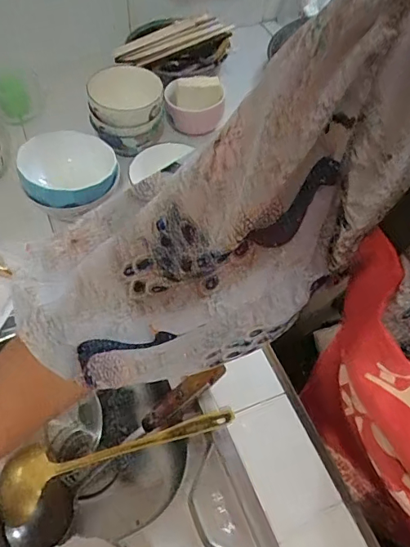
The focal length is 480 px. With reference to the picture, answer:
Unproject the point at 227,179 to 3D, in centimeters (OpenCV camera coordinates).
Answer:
(1.4, -5.8, 29.1)

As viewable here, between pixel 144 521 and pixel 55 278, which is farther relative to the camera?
pixel 144 521

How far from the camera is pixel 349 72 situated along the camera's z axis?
221 mm

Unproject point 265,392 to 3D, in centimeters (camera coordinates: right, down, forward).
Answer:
(7.5, 14.9, 60.3)

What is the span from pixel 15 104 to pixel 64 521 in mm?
762

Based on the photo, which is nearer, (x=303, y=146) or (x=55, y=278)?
(x=303, y=146)

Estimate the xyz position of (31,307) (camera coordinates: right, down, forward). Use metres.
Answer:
(-0.131, 0.026, 0.357)

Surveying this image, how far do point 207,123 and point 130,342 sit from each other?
2.010 feet

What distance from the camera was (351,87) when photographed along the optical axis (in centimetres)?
22.3

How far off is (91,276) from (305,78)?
214 mm

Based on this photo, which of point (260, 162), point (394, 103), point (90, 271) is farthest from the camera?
point (90, 271)

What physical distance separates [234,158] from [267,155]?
0.045 meters

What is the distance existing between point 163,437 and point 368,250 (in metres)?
0.390

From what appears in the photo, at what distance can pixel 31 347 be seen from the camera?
355 millimetres

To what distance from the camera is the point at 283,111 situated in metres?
0.236

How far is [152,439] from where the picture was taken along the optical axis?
1.924 feet

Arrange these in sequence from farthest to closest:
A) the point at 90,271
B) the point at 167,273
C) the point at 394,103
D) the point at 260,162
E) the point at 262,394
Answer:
the point at 262,394, the point at 90,271, the point at 167,273, the point at 260,162, the point at 394,103

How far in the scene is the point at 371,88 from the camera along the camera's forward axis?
222mm

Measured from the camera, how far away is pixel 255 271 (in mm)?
305

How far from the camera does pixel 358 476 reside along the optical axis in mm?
645

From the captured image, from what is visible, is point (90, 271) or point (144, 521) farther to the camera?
point (144, 521)

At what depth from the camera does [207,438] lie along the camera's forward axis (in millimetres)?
568

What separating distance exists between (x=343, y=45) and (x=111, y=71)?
632 millimetres
